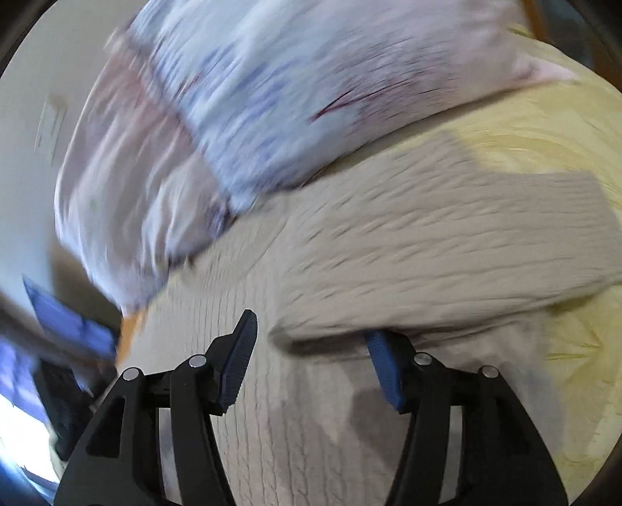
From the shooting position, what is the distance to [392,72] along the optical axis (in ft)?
0.475

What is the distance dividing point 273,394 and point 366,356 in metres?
0.070

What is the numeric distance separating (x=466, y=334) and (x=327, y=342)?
7.3 centimetres

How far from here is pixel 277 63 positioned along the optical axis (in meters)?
0.153

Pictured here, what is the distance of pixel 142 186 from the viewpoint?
0.914ft

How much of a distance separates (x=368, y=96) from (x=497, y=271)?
0.544 feet

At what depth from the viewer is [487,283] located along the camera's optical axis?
8.2 centimetres

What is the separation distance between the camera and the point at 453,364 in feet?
0.292

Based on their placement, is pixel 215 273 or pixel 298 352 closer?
pixel 298 352

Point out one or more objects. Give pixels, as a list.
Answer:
- yellow patterned bedspread [544,129]

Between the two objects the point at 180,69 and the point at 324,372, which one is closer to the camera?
the point at 324,372

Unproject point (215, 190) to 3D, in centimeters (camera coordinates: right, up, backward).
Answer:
(-11.9, 7.9, -27.9)

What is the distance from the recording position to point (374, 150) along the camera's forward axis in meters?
0.202

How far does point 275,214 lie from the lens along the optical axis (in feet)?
0.760

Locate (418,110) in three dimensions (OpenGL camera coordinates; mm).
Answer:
(99, 130, -174)

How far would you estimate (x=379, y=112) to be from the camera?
180mm

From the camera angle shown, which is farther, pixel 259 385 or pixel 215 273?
pixel 215 273

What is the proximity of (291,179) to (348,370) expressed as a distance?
0.617ft
